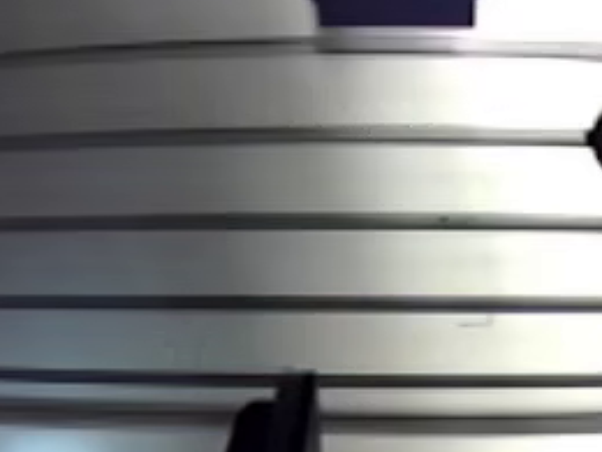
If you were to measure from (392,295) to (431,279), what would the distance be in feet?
0.083

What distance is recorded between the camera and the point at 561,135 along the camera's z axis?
0.491 m

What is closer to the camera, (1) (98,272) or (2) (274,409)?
(2) (274,409)

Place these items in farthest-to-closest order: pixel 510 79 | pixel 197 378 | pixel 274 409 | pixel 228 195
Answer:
pixel 197 378
pixel 228 195
pixel 510 79
pixel 274 409

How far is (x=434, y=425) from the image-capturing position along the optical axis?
0.537m

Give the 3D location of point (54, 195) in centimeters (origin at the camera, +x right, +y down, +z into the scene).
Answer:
(-14.8, -1.9, 52.1)

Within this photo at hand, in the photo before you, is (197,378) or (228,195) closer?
(228,195)

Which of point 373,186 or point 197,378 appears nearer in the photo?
point 373,186

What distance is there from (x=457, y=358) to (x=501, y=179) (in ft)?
0.368

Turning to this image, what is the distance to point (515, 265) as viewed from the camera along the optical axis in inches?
20.04

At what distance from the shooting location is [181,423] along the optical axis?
0.546 meters

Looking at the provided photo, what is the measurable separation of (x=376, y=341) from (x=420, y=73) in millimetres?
162

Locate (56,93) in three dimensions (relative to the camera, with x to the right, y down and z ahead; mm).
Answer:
(-143, -78, 505)

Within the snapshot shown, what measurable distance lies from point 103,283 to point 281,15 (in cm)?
19.3

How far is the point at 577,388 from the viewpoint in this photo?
52.7 cm

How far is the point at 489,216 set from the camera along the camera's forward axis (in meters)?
0.506

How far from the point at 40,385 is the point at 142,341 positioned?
0.080m

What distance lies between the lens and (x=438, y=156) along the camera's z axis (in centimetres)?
49.6

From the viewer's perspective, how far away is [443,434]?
20.95 inches

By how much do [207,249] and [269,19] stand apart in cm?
13.8

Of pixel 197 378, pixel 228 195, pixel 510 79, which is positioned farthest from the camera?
pixel 197 378

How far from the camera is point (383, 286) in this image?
0.519 meters

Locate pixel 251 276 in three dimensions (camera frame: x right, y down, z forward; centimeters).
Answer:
(-2.9, 3.0, 52.4)
